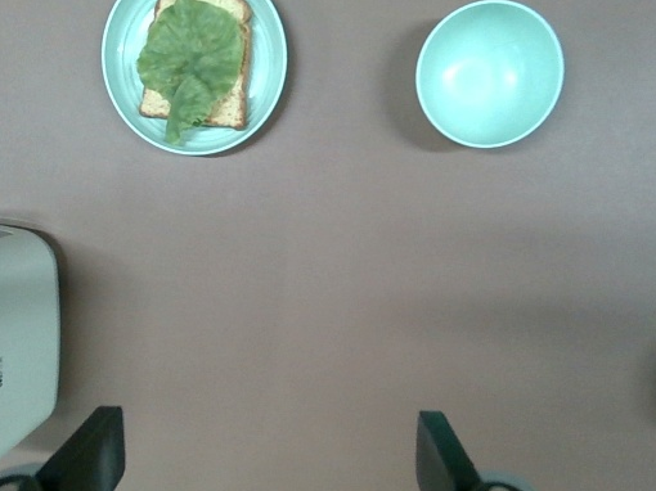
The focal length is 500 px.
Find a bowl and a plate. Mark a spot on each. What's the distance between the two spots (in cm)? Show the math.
Bowl: pixel (489, 72), depth ≈ 50.4 cm
Plate: pixel (268, 54), depth ≈ 52.6 cm
Difference across the image ≈ 22.8 cm
Depth difference = 52.6 - 50.4 = 2.2 cm
Total distance = √(difference across the image² + depth difference²) = √(22.8² + 2.2²) = 22.9 cm
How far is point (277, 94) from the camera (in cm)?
52.3
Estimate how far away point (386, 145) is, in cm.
54.0
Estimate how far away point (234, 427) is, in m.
0.613
